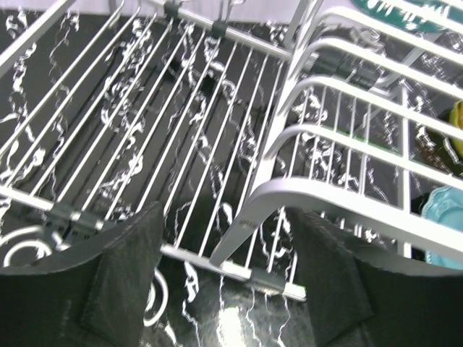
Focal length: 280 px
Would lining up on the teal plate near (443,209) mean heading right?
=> Yes
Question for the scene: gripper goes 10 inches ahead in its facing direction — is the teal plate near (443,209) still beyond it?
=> No
